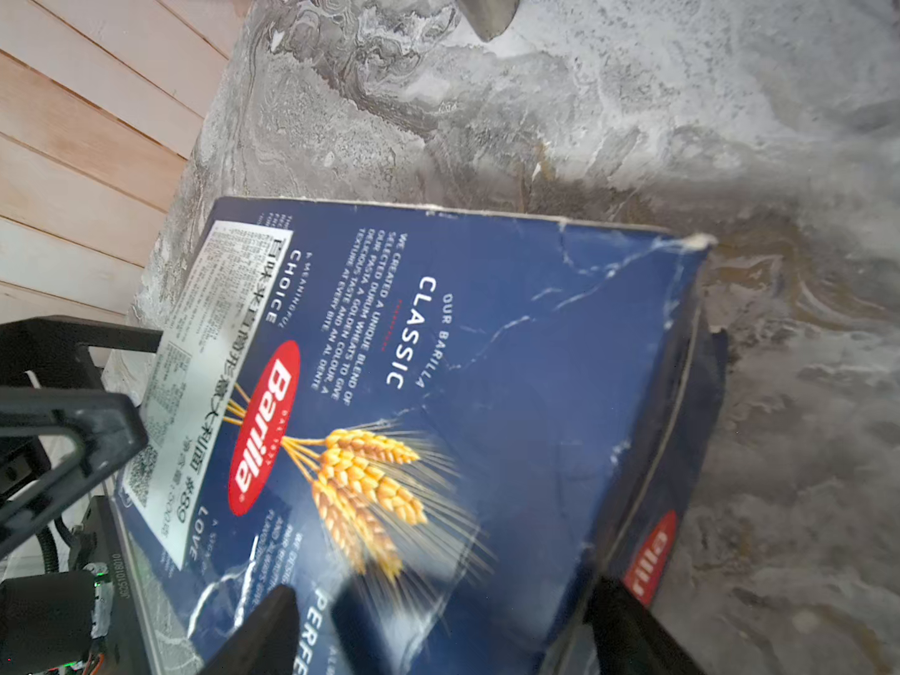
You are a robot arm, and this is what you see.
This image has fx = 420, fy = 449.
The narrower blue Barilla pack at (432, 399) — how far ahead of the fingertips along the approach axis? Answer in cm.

2.2

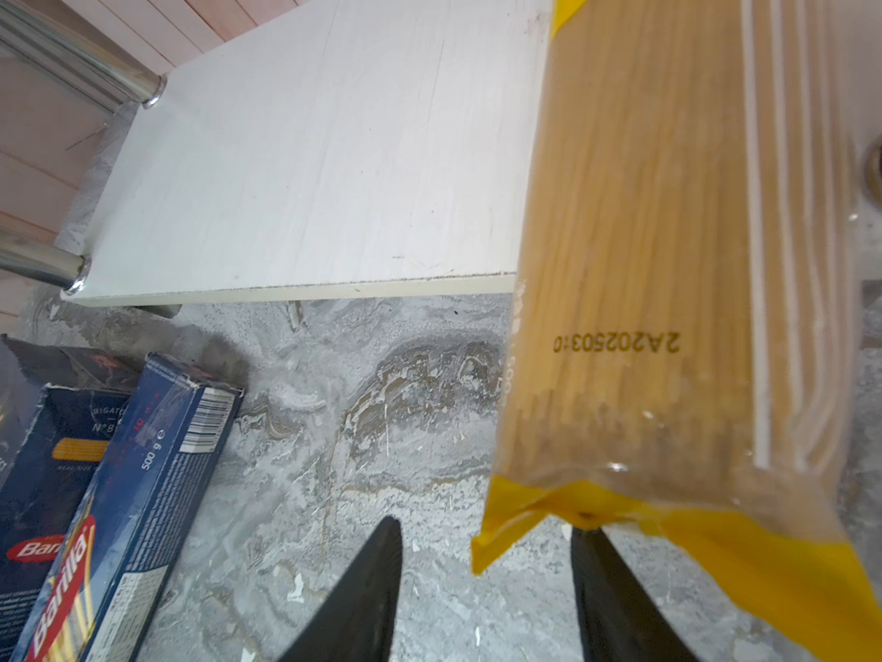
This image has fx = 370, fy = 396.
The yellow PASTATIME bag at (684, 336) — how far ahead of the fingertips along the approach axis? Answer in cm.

0.8

